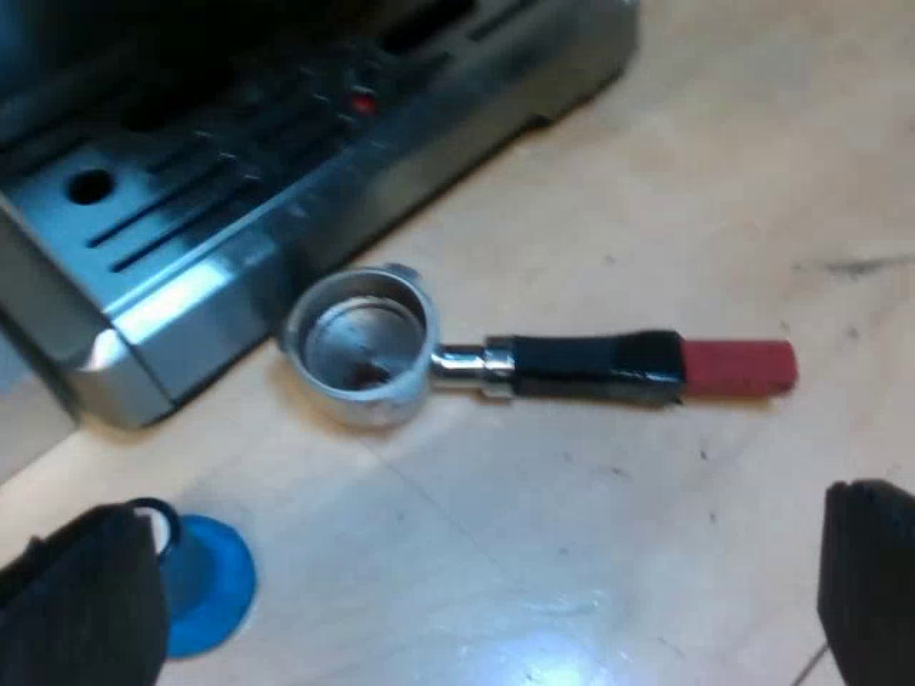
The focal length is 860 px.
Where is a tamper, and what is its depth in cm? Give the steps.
Pixel: (215, 582)
Edge pixels: (187, 516), (219, 645)
Apparent size = √((219 − 187)² + (645 − 516)²) = 133 px
Actual size ≈ 4.7 cm
Depth = focal length × actual size / apparent size = 860 × 4.7 / 133 = 30.4 cm
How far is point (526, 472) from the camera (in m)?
0.353
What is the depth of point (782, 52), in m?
0.485
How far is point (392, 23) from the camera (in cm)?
39.9
